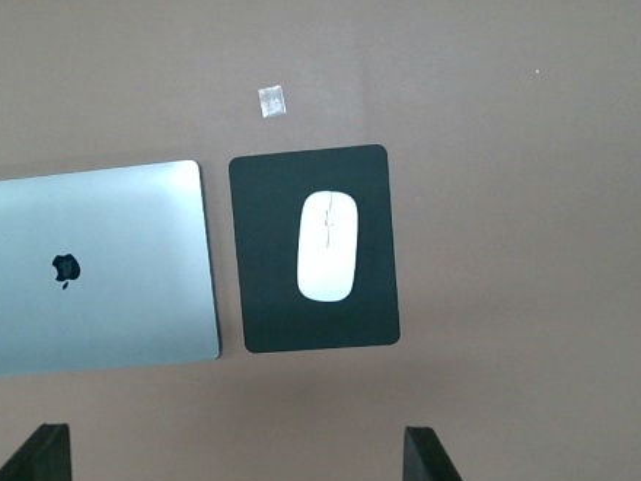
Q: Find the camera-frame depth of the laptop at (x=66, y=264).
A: about 0.579 m
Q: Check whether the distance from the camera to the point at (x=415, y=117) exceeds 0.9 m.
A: no
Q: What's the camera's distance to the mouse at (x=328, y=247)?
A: about 0.583 m
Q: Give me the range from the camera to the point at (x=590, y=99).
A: about 0.568 m
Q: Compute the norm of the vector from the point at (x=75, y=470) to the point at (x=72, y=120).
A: about 0.386 m
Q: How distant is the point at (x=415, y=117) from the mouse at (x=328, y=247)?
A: about 0.157 m
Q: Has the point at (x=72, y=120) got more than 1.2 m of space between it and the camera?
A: no
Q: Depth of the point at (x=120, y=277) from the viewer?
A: about 0.581 m
